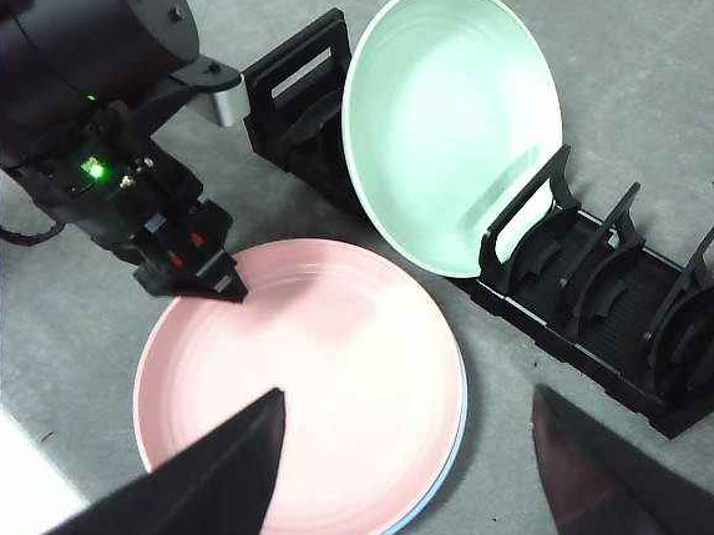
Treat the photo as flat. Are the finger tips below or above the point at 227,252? below
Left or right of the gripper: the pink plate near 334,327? left
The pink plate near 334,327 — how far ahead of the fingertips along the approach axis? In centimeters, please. approximately 25.7 cm
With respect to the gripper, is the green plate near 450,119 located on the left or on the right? right
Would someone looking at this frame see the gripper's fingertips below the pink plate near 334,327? yes
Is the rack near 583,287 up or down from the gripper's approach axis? down
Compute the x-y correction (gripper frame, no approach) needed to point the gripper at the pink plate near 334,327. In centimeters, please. 5.2 cm left; 11.2 cm down
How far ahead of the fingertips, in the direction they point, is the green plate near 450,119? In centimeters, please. approximately 32.1 cm
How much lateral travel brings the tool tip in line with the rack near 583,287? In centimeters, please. 12.6 cm right
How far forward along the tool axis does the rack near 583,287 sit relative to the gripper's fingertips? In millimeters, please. approximately 263 mm
